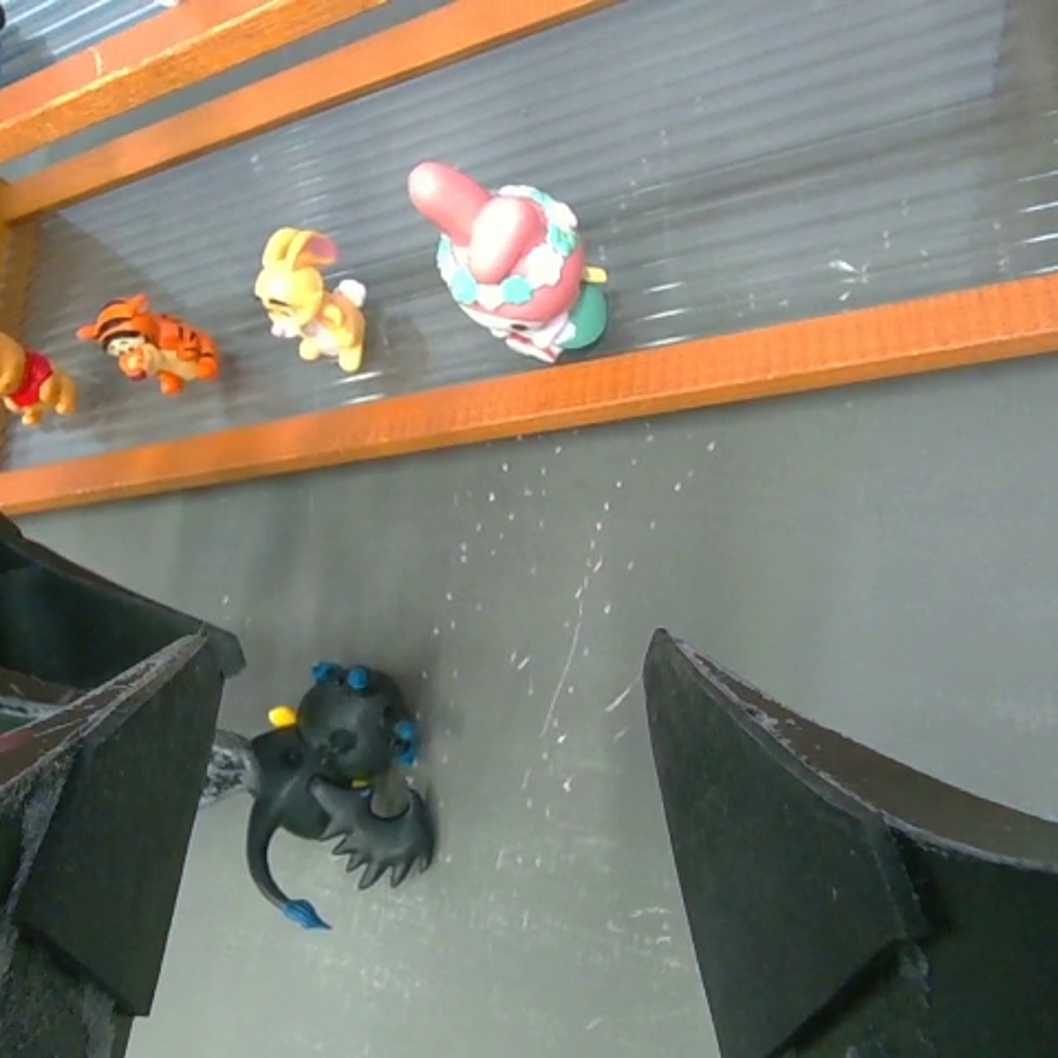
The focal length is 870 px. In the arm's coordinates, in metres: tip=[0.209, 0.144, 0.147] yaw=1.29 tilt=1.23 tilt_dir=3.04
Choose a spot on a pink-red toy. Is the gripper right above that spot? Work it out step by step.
Pink-red toy: pixel (510, 258)
Going straight down, the gripper lands at: (640, 727)
Gap right in the image: about -0.008 m
Gap up in the image: about 0.122 m
Image right, in the arm's axes = (cos(yaw), sin(yaw)) = (cos(1.29), sin(1.29)) = (0.277, 0.961)
Image up, in the arm's axes = (-sin(yaw), cos(yaw)) = (-0.961, 0.277)
Move = gap right * image right + gap up * image up = -0.008 * (0.277, 0.961) + 0.122 * (-0.961, 0.277) = (-0.119, 0.026) m
New position = tip + move = (0.209, 0.144) + (-0.119, 0.026) = (0.090, 0.170) m
Length of the move = sqrt((-0.119)^2 + 0.026^2) = 0.122 m
Lined up (within 0.02 m)? 0.122 >= 0.02, so no
